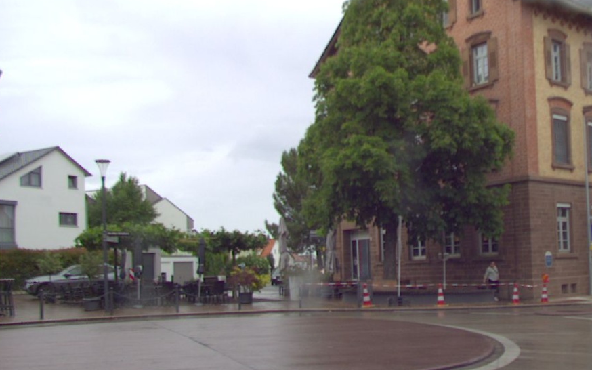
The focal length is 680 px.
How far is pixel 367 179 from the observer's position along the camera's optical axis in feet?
76.7

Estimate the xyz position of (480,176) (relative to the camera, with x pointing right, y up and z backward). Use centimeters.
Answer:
(697, 31, -2488)

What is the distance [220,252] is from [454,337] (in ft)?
56.1

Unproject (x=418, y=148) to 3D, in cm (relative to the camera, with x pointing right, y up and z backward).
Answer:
(525, 148, -2848)

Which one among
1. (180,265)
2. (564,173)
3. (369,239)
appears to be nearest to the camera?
(564,173)

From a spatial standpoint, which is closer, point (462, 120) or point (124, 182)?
point (462, 120)

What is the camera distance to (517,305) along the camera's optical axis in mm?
23090

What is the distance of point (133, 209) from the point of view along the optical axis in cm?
6116

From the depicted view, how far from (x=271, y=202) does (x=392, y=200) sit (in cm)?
3626

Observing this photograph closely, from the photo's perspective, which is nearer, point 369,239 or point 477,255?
point 477,255

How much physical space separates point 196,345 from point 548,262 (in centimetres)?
1965

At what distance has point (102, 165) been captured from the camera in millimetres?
23611

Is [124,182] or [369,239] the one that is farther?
[124,182]

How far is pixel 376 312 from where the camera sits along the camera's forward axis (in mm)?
21545

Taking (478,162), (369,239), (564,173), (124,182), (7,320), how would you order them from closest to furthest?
(7,320) < (478,162) < (564,173) < (369,239) < (124,182)

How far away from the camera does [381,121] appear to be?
2533cm

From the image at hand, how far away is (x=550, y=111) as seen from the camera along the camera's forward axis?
2818 centimetres

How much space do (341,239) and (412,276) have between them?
5793 mm

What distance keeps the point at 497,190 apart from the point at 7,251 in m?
31.4

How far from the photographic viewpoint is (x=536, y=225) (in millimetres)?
26738

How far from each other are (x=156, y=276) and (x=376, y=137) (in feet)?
98.1

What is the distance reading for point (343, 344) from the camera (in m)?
11.6

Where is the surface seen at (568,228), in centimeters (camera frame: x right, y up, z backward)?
(1200, -180, -2853)
